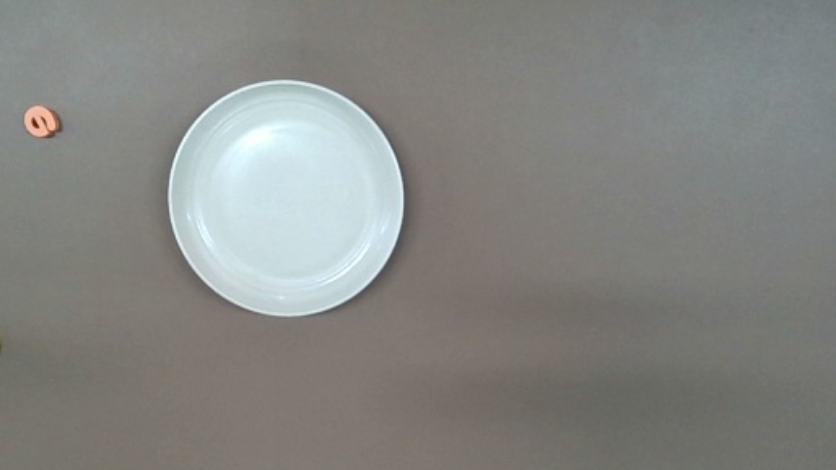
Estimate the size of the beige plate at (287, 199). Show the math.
Actual span ≈ 20.2 cm
Edges: (287, 80), (287, 317)
Span in the image = 317 − 80 = 237 px
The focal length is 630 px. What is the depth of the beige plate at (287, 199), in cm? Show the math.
Depth = focal length × actual span / span in the image = 630 × 20.2 / 237 = 53.7 cm
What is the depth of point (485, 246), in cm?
56.2
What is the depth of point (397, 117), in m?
0.539
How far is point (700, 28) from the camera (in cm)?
51.9
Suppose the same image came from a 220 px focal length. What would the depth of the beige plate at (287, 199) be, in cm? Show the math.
Depth = focal length × actual span / span in the image = 220 × 20.2 / 237 = 18.8 cm
